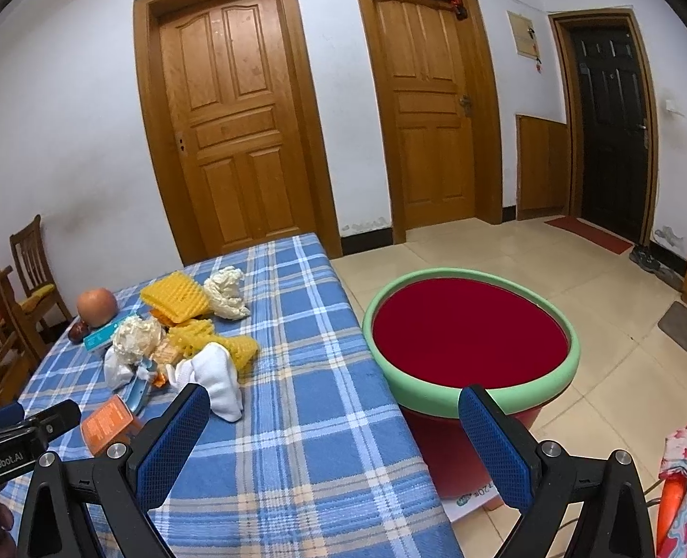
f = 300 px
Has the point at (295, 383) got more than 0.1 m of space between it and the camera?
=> yes
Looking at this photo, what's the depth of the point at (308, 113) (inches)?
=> about 57.4 in
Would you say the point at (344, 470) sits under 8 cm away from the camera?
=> no
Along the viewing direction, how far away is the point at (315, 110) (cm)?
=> about 145.8 cm
